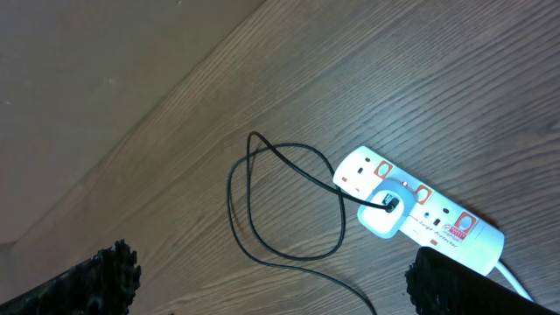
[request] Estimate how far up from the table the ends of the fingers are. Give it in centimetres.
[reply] 32.7
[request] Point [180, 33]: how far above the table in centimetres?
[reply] 7.6
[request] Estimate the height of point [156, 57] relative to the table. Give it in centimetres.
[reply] 7.9
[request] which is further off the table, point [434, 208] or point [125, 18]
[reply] point [125, 18]
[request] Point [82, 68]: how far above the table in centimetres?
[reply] 16.7
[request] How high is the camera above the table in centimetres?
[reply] 40.9
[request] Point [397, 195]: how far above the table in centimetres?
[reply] 5.8
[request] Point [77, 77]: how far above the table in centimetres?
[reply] 16.4
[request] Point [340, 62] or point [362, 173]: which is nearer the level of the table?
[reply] point [340, 62]
